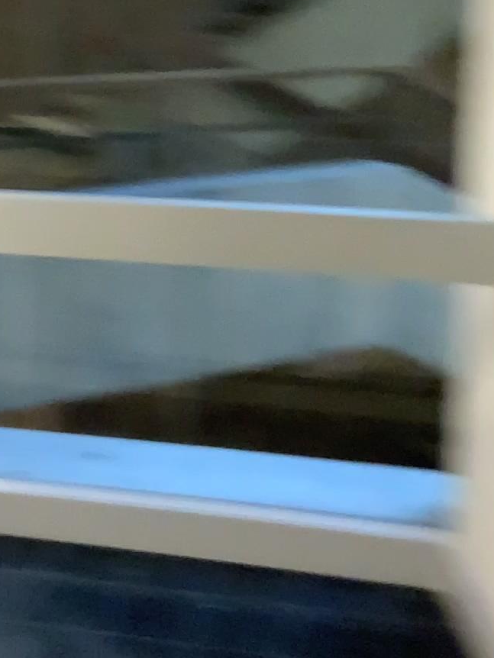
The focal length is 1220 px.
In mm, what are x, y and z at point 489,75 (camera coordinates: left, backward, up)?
(-482, -2422, 504)

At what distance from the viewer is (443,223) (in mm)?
2328

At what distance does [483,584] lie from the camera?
8.26ft

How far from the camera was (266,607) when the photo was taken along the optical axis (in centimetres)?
280

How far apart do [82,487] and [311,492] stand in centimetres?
56

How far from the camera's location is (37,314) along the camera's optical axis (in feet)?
15.5

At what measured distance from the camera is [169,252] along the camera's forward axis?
2.43 meters

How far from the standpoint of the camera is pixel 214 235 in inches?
92.8

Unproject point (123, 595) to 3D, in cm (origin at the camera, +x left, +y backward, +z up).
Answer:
(28, -283, -60)

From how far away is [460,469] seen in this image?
122 inches

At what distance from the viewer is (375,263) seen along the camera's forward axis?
2347mm

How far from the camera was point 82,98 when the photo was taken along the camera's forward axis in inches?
182

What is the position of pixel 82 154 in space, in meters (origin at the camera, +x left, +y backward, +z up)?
(0.64, -4.75, 0.68)
